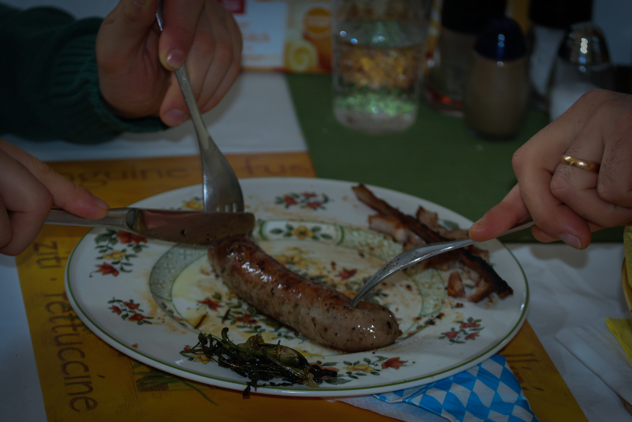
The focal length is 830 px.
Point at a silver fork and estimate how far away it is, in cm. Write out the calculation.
Location: (418, 258)
Edge pixels: (349, 304), (529, 219)
Size in pixels = √((529 - 349)² + (304 - 219)²) = 199 px
Physical size ≈ 10.9 cm
Depth = focal length × physical size / size in pixels = 830 × 10.9 / 199 = 45.5 cm
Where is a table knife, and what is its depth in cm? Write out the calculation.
Location: (164, 223)
Edge pixels: (47, 217), (253, 227)
Size in pixels = √((253 - 47)² + (227 - 217)²) = 206 px
Physical size ≈ 12.0 cm
Depth = focal length × physical size / size in pixels = 830 × 12.0 / 206 = 48.3 cm
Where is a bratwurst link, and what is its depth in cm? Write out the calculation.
Location: (301, 298)
Edge pixels: (208, 253), (392, 342)
Size in pixels = √((392 - 208)² + (342 - 253)²) = 204 px
Physical size ≈ 11.3 cm
Depth = focal length × physical size / size in pixels = 830 × 11.3 / 204 = 46.0 cm
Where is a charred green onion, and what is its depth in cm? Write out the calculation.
Location: (260, 360)
Edge pixels: (188, 347), (334, 376)
Size in pixels = √((334 - 188)² + (376 - 347)²) = 149 px
Physical size ≈ 7.5 cm
Depth = focal length × physical size / size in pixels = 830 × 7.5 / 149 = 41.8 cm
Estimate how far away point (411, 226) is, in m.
0.521
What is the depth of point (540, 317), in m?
0.487
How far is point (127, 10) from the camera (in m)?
0.520
